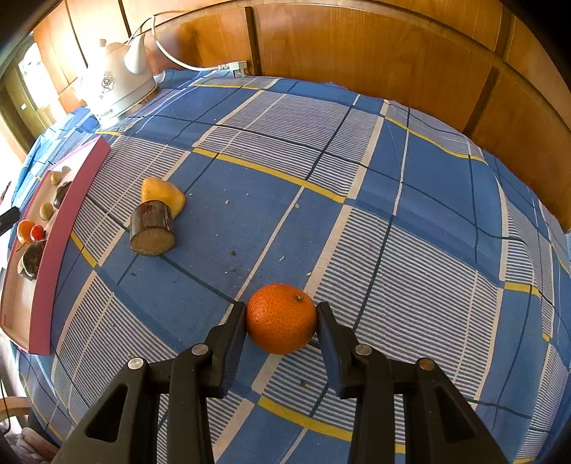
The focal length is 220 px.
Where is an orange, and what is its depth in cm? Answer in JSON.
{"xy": [280, 313], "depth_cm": 10.1}
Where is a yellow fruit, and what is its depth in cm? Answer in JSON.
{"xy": [153, 189], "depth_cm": 15.1}
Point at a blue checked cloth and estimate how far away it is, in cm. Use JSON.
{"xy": [338, 193], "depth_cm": 17.2}
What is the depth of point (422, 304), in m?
0.129
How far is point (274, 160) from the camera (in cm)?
19.1
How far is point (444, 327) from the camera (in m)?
0.120
